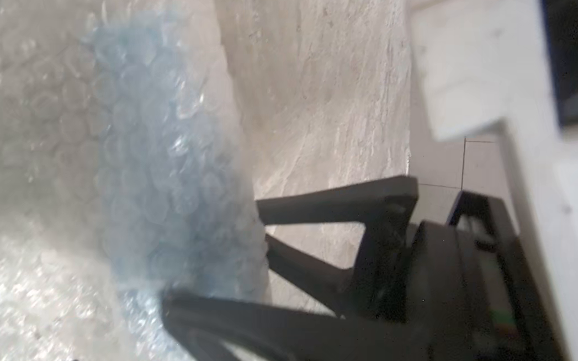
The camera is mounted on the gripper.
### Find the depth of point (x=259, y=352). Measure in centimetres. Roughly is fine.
11 cm

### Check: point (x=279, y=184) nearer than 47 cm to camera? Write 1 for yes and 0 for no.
1

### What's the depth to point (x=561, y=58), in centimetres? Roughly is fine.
9 cm

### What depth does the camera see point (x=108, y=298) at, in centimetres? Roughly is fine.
15 cm

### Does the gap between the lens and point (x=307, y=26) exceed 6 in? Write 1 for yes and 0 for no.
1

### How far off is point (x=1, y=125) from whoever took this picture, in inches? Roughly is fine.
4 in

